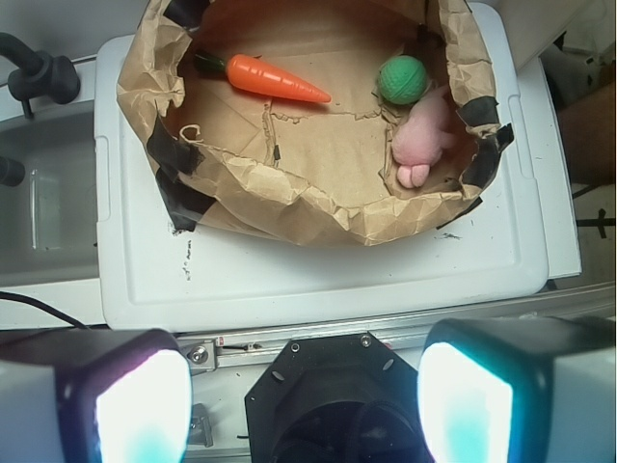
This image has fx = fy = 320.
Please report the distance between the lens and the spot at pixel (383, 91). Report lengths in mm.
285 mm
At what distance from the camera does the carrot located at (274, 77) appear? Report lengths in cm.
28.1 cm
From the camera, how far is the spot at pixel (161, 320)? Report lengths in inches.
11.3 in
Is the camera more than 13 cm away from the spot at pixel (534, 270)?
yes
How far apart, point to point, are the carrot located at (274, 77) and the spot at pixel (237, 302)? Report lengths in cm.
20.4 cm
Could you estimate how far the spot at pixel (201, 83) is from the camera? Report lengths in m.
0.298 m
